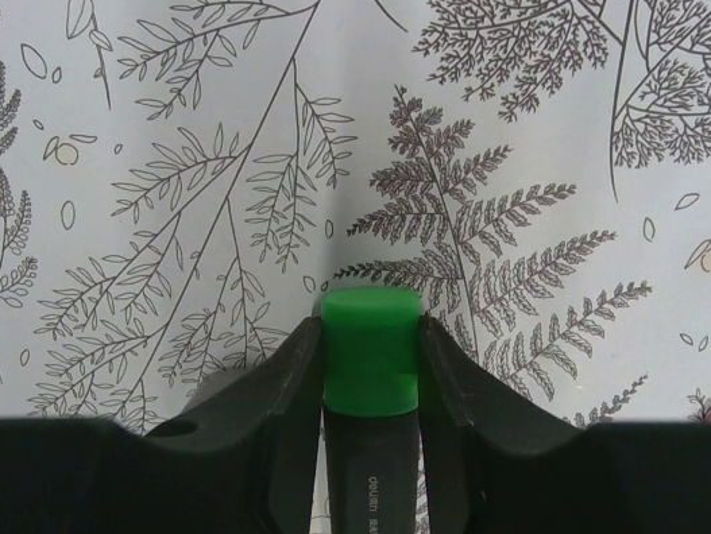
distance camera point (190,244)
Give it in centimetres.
around 14.8 centimetres
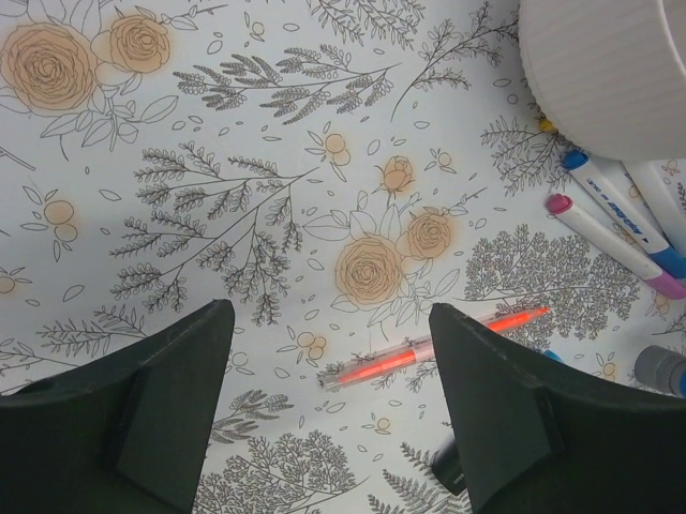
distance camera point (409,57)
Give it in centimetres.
around 22.7 centimetres
